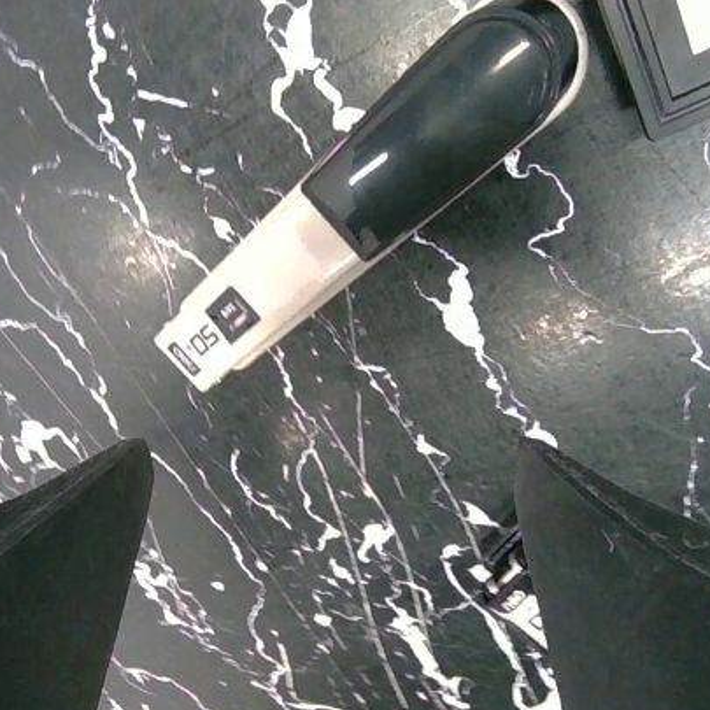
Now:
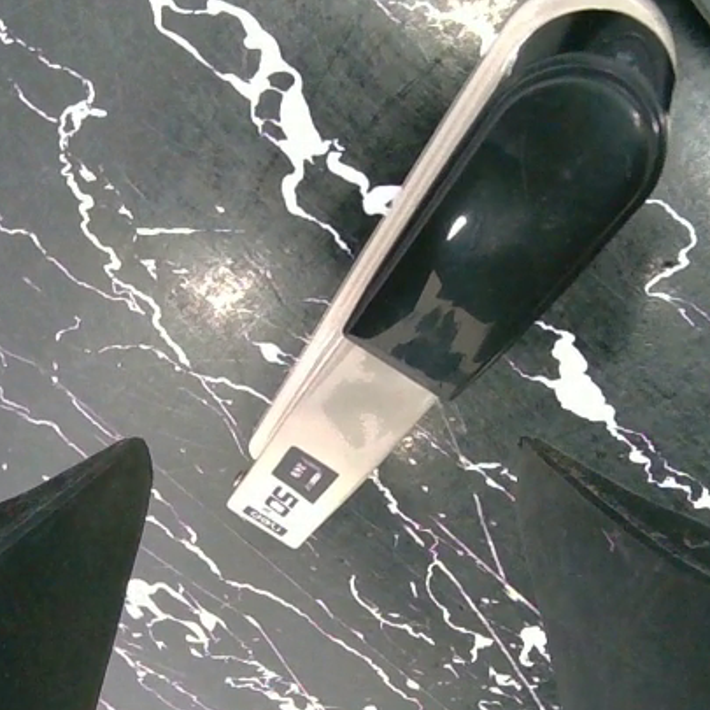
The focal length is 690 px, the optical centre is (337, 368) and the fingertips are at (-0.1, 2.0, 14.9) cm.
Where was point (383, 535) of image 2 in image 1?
[272, 416]
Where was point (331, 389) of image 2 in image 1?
[277, 240]
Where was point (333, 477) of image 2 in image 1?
[256, 321]
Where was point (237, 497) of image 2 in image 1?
[166, 333]
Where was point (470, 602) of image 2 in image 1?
[331, 493]
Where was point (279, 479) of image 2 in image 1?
[209, 317]
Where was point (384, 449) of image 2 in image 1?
[302, 309]
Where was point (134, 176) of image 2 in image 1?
[149, 44]
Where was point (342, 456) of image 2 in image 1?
[268, 304]
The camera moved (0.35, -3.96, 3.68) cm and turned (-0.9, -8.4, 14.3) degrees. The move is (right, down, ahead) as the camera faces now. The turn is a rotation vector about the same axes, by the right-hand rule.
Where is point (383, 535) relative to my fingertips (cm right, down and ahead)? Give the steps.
In image 1: (272, 416)
Lens distortion: small
With the camera's turn undone = (272, 416) rotated by (0.9, 8.4, -14.3) degrees = (385, 407)
Parallax in y = 407 - 535 = -128 px
Pixels from centre = 407 - 368 = 39 px
Depth = (focal length * move down - pixels from centre * move ahead) / parallax = (690 * (-3.96) - 39 * 3.68) / (-128) = (-2732.4 - 143.52) / (-128) = -2875.92 / (-128) = 22.5 cm
Right of the camera = (x - centre x) * depth / focal length = (383 - 337) * 22.5 / 690 = 1.5 cm
Down from the camera = (y - centre y) * depth / focal length = (535 - 368) * 22.5 / 690 = 5.4 cm
Offset = (right, down, depth) - fingertips = (1.5, 5.4, 22.5) - (-0.1, 2.0, 14.9) = (1.6, 3.4, 7.6) cm
Would closing now pinch that exact spot? no
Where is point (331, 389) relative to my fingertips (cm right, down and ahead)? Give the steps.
In image 1: (277, 240)
Lens distortion: small
With the camera's turn undone = (277, 240) rotated by (0.9, 8.4, -14.3) degrees = (346, 236)
Parallax in y = 236 - 389 = -153 px
Pixels from centre = 236 - 368 = -132 px
Depth = (focal length * move down - pixels from centre * move ahead) / parallax = (690 * (-3.96) - (-132) * 3.68) / (-153) = (-2732.4 - (-485.76)) / (-153) = -2246.64 / (-153) = 14.7 cm
Right of the camera = (x - centre x) * depth / focal length = (331 - 337) * 14.7 / 690 = -0.1 cm
Down from the camera = (y - centre y) * depth / focal length = (389 - 368) * 14.7 / 690 = 0.4 cm
Offset = (right, down, depth) - fingertips = (-0.1, 0.4, 14.7) - (-0.1, 2.0, 14.9) = (0.0, -1.6, -0.2) cm
Would closing now pinch that exact spot? maybe
